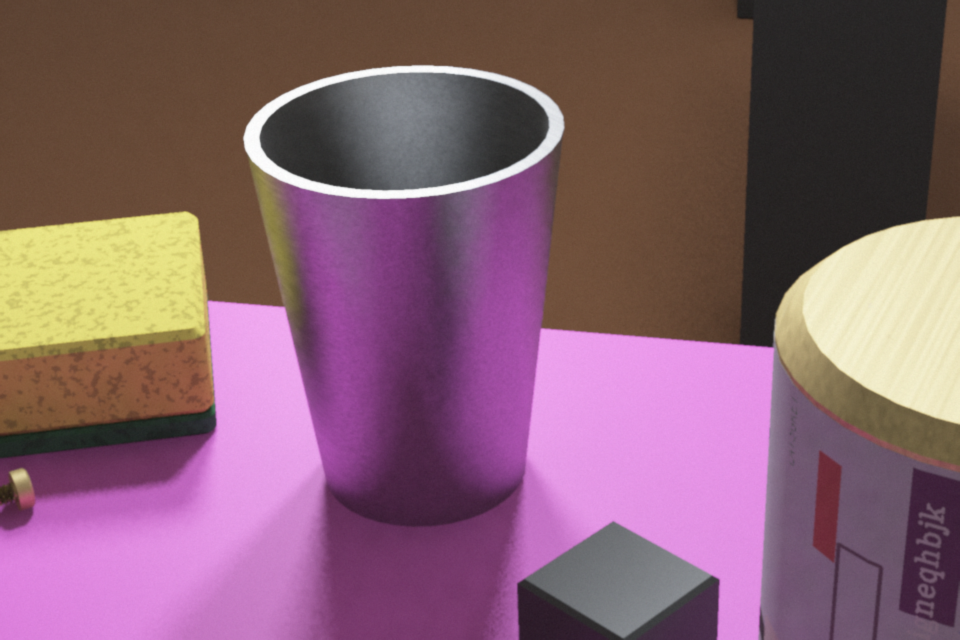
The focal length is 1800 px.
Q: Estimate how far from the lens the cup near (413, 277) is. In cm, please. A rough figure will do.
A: 37 centimetres.
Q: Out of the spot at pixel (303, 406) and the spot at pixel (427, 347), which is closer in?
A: The spot at pixel (427, 347).
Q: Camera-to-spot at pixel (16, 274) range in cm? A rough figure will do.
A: 46 centimetres.
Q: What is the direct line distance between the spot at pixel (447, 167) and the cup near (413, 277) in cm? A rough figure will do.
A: 6 centimetres.
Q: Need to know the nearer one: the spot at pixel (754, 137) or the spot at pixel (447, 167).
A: The spot at pixel (447, 167).
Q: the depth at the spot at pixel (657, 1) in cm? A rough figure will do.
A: 251 centimetres.
